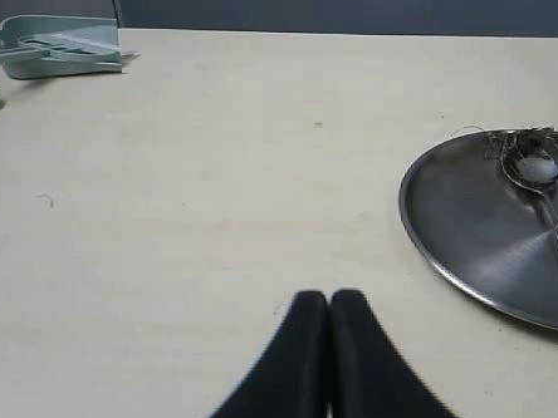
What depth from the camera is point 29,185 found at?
1.495 ft

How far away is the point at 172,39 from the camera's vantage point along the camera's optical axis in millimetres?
664

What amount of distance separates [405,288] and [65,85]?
15.08 inches

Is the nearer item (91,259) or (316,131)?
(91,259)

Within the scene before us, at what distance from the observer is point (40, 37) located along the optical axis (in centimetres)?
64.0

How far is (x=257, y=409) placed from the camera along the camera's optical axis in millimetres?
78

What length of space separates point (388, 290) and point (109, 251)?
0.173 m

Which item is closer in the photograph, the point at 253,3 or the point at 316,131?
the point at 316,131

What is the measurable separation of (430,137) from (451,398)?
0.245 meters

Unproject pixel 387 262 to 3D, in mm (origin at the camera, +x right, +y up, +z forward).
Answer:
(66, -33, 375)

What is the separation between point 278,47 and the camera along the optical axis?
642 millimetres

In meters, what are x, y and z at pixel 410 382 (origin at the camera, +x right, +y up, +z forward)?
(0.018, -0.023, 0.084)

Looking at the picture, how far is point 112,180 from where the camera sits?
45.8 centimetres

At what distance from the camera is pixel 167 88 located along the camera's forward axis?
0.573m

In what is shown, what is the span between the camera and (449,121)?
51.0 centimetres

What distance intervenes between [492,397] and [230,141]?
0.281 metres

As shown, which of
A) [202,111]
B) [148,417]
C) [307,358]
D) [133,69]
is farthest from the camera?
[133,69]

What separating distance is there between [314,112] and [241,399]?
462 millimetres

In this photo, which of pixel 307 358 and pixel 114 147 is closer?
pixel 307 358

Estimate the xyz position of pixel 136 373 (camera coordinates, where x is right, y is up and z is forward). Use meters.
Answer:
(-0.071, -0.082, 0.321)

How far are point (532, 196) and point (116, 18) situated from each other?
78.7cm

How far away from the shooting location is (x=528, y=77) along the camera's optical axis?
1.877 feet

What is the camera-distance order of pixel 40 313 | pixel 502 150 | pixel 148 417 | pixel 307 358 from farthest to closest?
pixel 502 150
pixel 40 313
pixel 148 417
pixel 307 358
